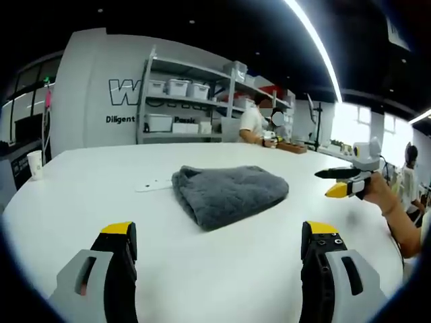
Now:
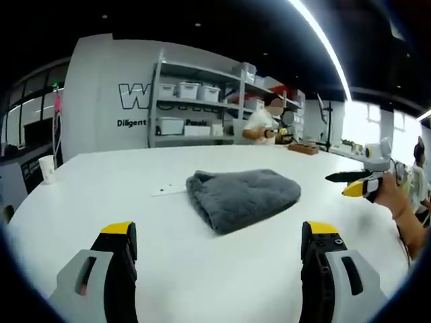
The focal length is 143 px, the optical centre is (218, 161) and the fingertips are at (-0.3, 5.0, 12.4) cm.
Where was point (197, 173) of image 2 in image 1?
[182, 168]
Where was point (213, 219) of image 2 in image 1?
[198, 215]
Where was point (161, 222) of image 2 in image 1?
[146, 218]
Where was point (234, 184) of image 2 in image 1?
[220, 180]
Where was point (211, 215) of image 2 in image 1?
[197, 211]
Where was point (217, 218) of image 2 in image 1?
[203, 214]
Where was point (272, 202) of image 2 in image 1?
[259, 199]
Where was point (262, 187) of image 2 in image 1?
[249, 183]
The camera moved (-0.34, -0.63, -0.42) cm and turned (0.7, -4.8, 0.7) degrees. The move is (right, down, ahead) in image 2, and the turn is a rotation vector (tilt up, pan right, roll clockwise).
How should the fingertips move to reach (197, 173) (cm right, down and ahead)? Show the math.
In image 1: (182, 168)
Lens distortion: small
With the camera's turn undone = (182, 168) rotated by (-0.7, 4.8, -0.7) degrees = (195, 170)
Disparity in y = 170 − 173 = -3 px, too small to triangulate
Estimated depth ≈ 31.2 cm
Right of the camera ≈ -4.6 cm
Down from the camera ≈ 2.8 cm
Offset = (right, down, depth) − fingertips = (-4.6, 2.8, 31.2) − (-0.3, 5.0, 12.4) = (-4.3, -2.2, 18.8) cm
Would the fingertips close on that exact spot? no
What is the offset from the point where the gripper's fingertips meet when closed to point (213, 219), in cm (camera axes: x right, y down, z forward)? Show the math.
In image 1: (198, 215)
Lens distortion: small
With the camera's turn undone = (198, 215) rotated by (-0.7, 4.8, -0.7) degrees = (211, 217)
Disparity in x = 211 − 213 = -2 px, too small to triangulate
Estimated depth ≈ 20.5 cm
Right of the camera ≈ -0.6 cm
Down from the camera ≈ 8.8 cm
Offset = (right, down, depth) − fingertips = (-0.6, 8.8, 20.5) − (-0.3, 5.0, 12.4) = (-0.3, 3.8, 8.1) cm
Would the fingertips close on that exact spot? no
